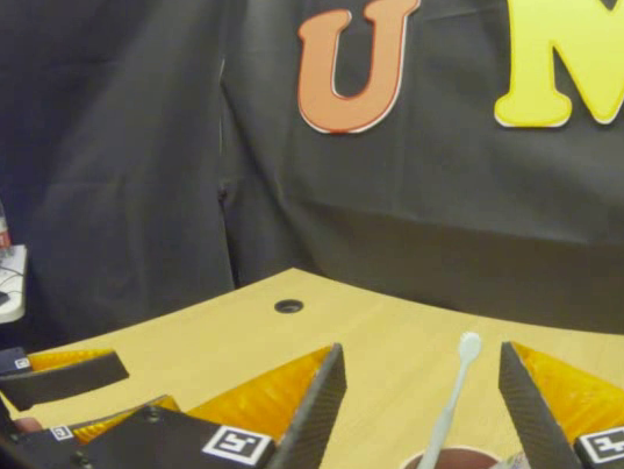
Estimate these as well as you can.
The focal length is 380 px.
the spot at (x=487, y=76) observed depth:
44 cm
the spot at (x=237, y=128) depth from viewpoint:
90 cm
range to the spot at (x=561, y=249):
42 cm
